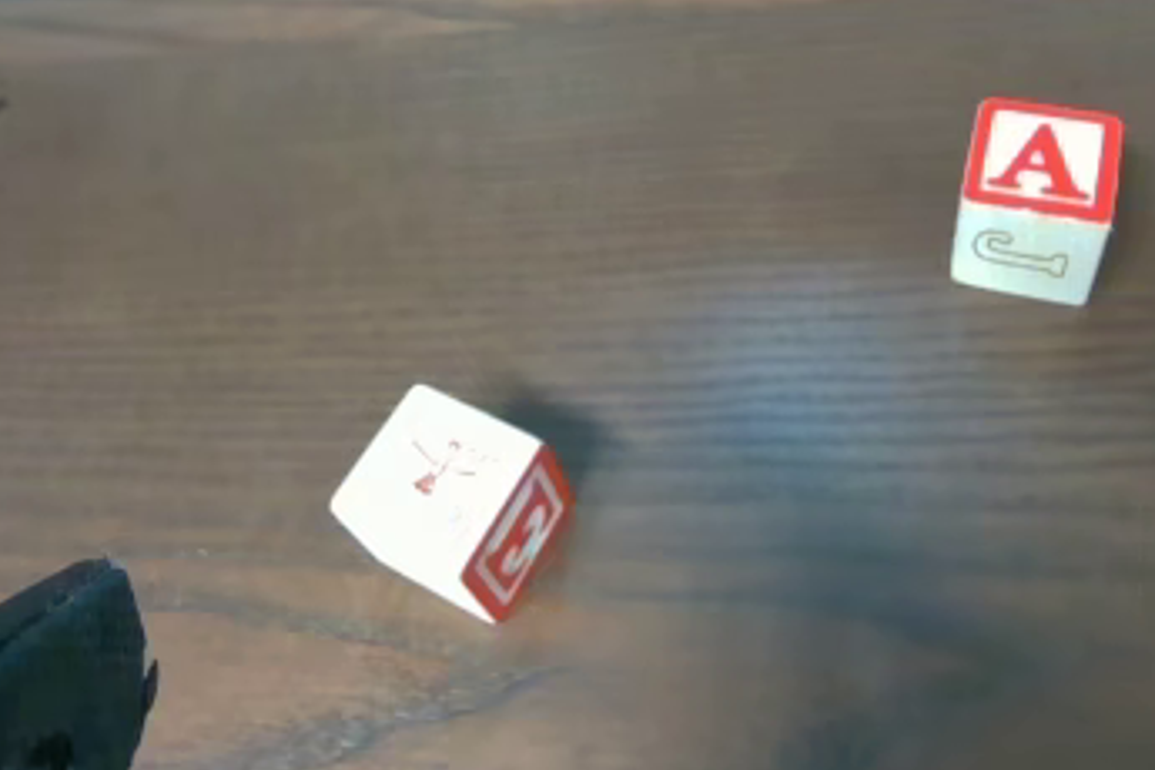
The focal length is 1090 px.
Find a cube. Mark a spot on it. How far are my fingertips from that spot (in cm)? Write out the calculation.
Where the fingertips would meet: at (650, 644), depth: about 9.5 cm
Cube: at (1046, 152), depth: about 22.5 cm
Forward = object depth - fingertip depth = 22.5 - 9.5 = 13.0 cm
Right of the fingertips: about 8.2 cm
Down from the fingertips: about -5.4 cm
Total distance = sqrt(forward^2 + right^2 + down^2) = sqrt(13.0^2 + 8.2^2 + (-5.4)^2) = 16.3 cm
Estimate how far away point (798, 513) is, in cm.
21.8
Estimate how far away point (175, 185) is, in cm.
29.8
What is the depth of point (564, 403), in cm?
24.0
